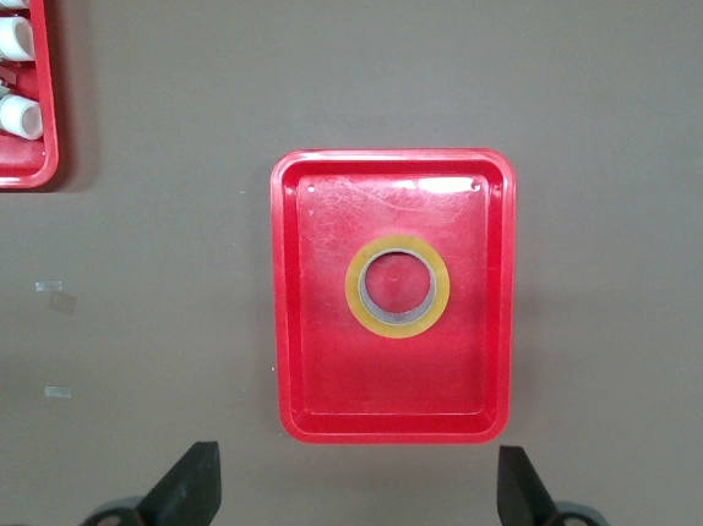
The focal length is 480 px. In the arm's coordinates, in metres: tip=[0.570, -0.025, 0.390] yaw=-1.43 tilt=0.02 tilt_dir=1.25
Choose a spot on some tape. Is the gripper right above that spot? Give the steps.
Tape: at (397, 288)
Where the gripper would land: (389, 300)
Gap right in the image ≈ 0.010 m
Gap up in the image ≈ 0.014 m
Image right, in the arm's axes = (cos(yaw), sin(yaw)) = (cos(-1.43), sin(-1.43)) = (0.140, -0.990)
Image up, in the arm's axes = (-sin(yaw), cos(yaw)) = (0.990, 0.140)
Move = gap right × image right + gap up × image up = 0.010 × (0.140, -0.990) + 0.014 × (0.990, 0.140) = (0.015, -0.008) m
Target = tip + move = (0.570, -0.025) + (0.015, -0.008) = (0.585, -0.033) m
Length of the move = √(0.015² + (-0.008)²) = 0.017 m
Lined up (within 0.02 m)? 0.017 < 0.02, so yes
